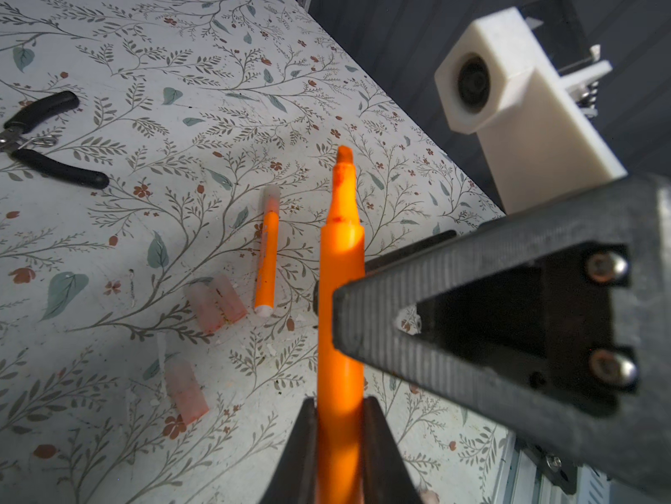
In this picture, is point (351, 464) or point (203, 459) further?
point (203, 459)

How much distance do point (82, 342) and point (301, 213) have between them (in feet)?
0.677

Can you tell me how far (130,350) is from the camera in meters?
0.195

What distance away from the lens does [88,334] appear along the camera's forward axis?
189 mm

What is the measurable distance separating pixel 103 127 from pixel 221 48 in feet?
0.703

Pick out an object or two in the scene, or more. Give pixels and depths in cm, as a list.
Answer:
- tabletop (45,244): 20.4 cm
- orange pen (340,270): 8.8 cm

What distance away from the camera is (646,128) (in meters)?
0.409

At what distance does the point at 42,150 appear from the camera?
23.4 centimetres

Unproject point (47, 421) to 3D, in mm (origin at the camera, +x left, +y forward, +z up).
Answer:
(165, 164, -90)

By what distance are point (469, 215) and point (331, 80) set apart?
1.041ft

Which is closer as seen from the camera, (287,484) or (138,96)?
(287,484)

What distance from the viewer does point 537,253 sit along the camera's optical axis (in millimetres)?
65

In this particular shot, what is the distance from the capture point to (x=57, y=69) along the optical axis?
27.5cm

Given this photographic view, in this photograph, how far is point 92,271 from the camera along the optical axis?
0.681 feet

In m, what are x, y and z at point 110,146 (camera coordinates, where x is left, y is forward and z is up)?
(0.205, 0.260, 0.090)

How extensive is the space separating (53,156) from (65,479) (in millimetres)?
221

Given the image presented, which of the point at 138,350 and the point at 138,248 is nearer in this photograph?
the point at 138,350

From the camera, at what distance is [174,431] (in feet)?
0.604
